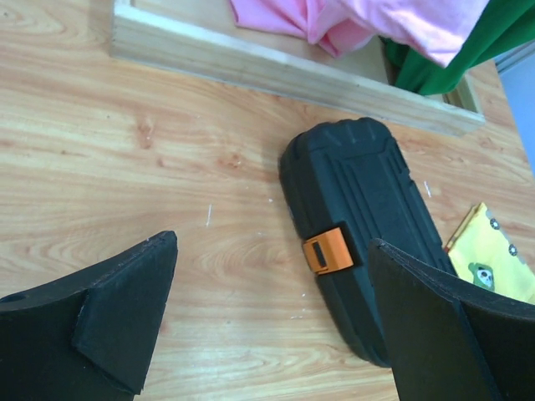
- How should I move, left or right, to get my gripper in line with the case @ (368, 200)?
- Right
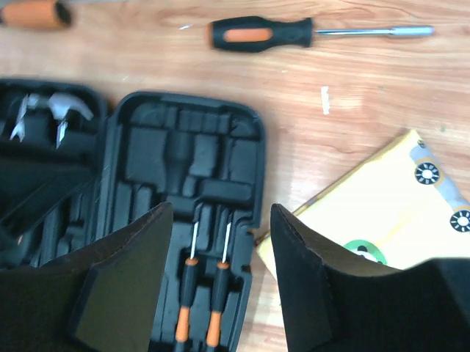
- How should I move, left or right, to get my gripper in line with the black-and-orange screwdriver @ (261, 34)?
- Right
